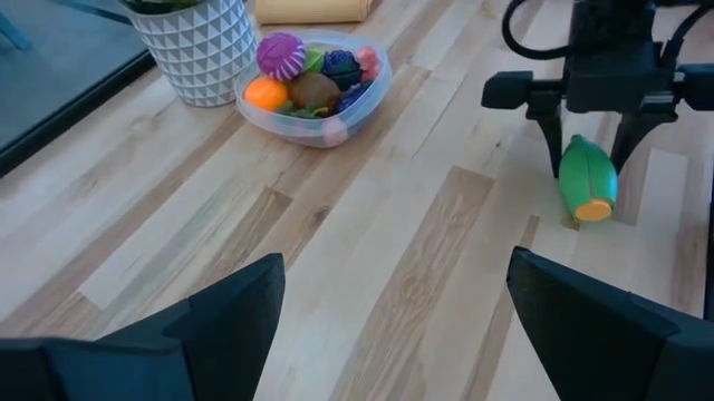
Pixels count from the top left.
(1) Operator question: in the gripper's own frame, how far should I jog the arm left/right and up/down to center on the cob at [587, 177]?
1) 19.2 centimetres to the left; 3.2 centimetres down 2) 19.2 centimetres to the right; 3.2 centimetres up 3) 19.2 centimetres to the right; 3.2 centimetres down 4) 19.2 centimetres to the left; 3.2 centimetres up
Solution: 3)
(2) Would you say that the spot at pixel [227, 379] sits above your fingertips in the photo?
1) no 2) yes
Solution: 1)
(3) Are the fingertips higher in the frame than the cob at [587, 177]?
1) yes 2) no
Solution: 2)
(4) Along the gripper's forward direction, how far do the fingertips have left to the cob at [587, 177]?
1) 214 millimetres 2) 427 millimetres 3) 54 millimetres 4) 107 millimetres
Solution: 1)
